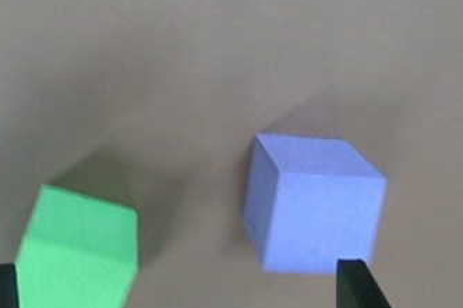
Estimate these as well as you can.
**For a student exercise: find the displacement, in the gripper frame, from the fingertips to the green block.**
5.8 cm to the left / 5.7 cm down / 10.8 cm forward

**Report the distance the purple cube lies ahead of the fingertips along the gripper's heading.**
12.1 cm

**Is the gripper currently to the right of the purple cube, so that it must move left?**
No

